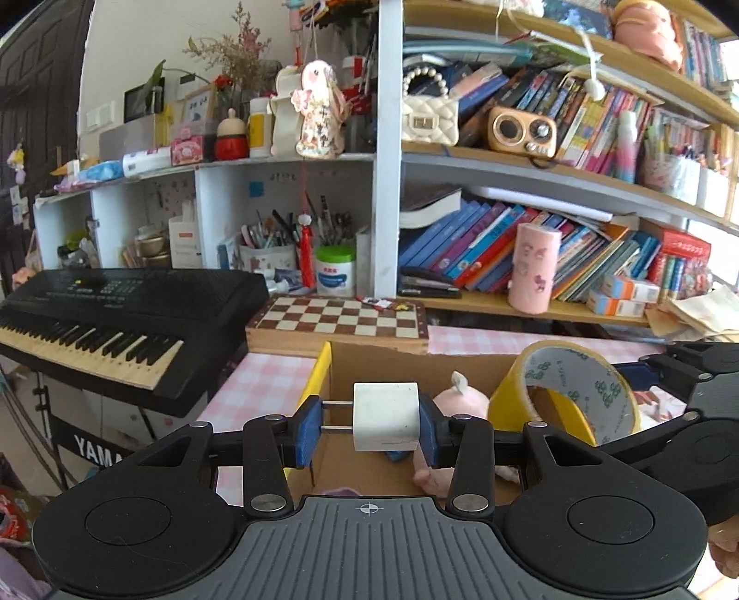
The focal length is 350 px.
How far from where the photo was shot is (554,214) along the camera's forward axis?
0.609 m

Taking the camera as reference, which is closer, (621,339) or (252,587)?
(252,587)

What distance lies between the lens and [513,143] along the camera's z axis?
0.504 m

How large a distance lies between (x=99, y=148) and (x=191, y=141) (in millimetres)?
560

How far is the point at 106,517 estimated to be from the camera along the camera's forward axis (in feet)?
0.144

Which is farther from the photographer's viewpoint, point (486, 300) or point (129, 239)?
point (129, 239)

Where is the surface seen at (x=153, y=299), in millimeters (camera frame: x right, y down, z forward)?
(-432, -37, 586)

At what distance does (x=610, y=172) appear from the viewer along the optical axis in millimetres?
545

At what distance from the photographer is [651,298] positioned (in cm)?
59.1

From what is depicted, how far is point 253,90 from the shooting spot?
1.959 feet

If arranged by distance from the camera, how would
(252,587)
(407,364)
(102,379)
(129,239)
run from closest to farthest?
1. (252,587)
2. (407,364)
3. (102,379)
4. (129,239)

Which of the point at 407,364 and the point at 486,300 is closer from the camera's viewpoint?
the point at 407,364

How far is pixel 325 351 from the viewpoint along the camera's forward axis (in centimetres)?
33.2

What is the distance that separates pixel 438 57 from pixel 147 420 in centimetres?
131.2

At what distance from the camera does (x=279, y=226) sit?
0.790 metres

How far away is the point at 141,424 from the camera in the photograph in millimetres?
974

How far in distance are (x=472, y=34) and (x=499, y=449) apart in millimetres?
703

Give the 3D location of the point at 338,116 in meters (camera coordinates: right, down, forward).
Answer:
(-0.060, -0.366, 0.548)

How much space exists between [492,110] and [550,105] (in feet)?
0.520

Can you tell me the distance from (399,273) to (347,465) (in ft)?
1.350

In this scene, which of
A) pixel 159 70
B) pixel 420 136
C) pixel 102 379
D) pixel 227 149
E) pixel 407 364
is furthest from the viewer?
pixel 159 70

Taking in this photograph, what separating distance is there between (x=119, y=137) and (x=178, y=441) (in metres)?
1.163

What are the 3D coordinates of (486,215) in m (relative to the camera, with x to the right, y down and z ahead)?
(0.225, -0.201, 0.632)
